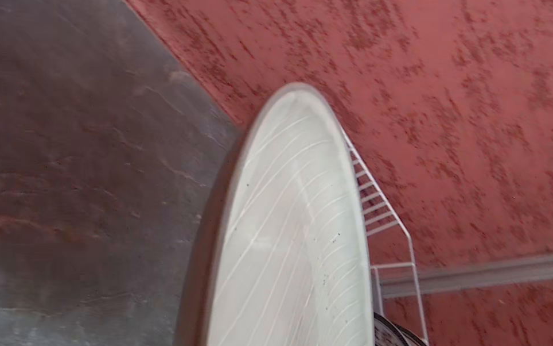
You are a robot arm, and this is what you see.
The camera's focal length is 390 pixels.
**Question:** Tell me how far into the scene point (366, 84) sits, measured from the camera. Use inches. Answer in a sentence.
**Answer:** It's 20.7 inches away.

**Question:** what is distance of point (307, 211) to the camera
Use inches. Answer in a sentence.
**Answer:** I'd say 8.5 inches.

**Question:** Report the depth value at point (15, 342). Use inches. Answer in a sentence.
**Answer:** Point (15, 342) sits about 7.9 inches away.

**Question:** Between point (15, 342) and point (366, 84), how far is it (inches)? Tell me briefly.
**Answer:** Close to 18.1 inches.

